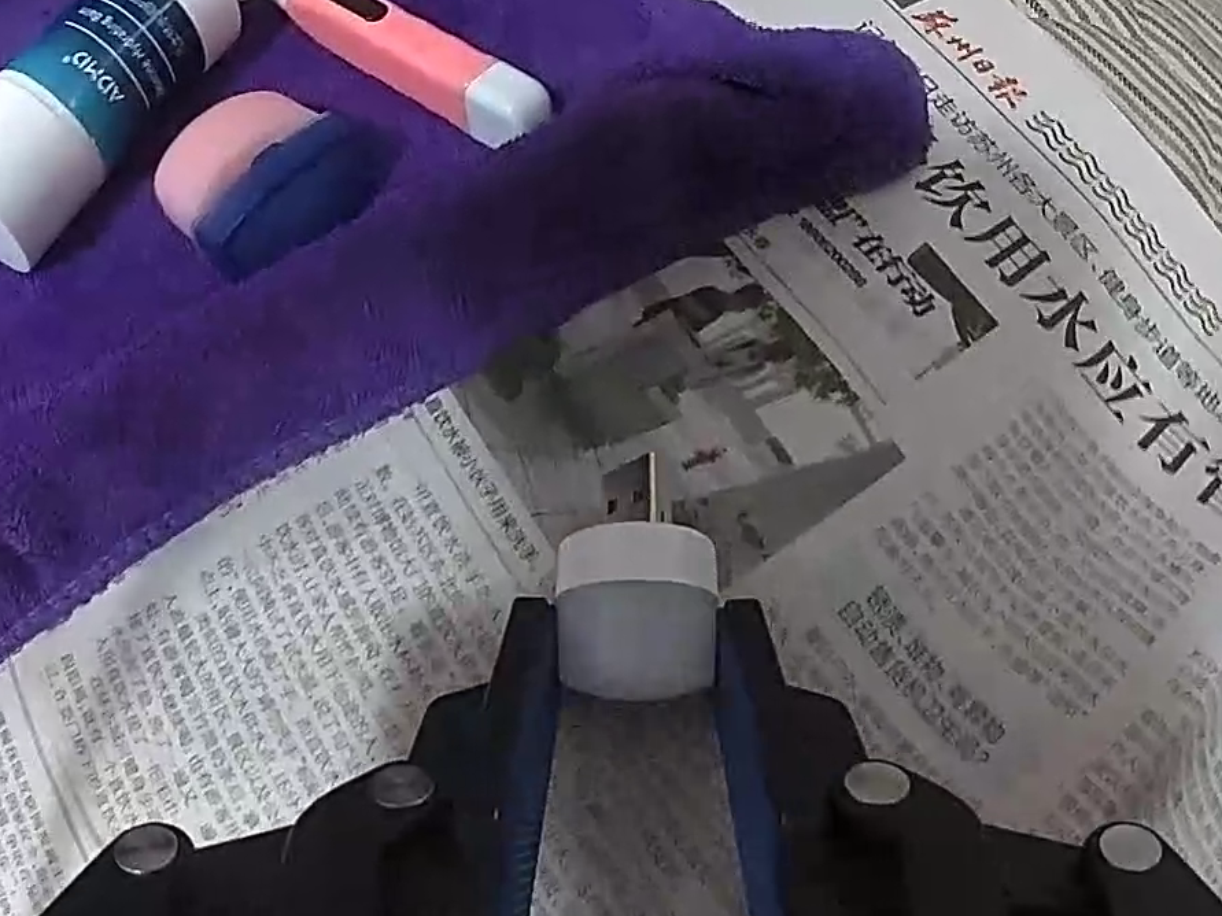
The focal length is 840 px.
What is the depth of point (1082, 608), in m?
0.13
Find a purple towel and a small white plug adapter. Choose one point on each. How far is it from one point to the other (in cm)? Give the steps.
Purple towel: pixel (2, 439), depth ≈ 9.7 cm
Small white plug adapter: pixel (634, 582), depth ≈ 11.2 cm
Gap in the image plane ≈ 9.3 cm
Depth gap = 11.2 - 9.7 = 1.5 cm
Total distance = √(gap in the image plane² + depth gap²) = √(9.3² + 1.5²) = 9.4 cm
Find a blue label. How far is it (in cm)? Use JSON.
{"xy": [115, 55], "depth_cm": 13.8}
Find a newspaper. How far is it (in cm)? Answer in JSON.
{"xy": [1015, 451], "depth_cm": 14.5}
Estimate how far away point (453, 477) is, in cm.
13.9
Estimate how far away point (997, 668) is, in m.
0.13
